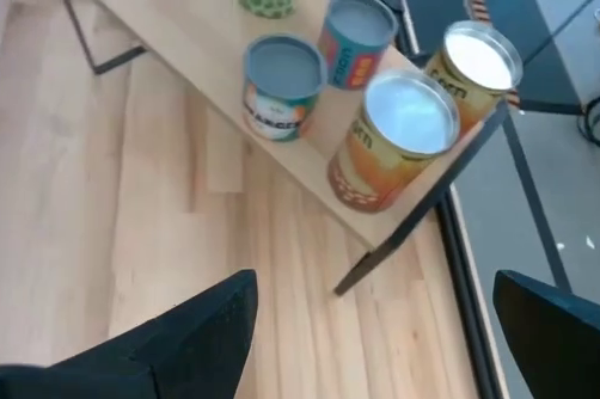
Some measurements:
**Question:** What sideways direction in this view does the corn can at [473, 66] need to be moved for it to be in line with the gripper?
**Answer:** left

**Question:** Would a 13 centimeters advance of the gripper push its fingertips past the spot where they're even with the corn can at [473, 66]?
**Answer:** No

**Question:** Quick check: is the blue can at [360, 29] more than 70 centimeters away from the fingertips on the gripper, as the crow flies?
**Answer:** No

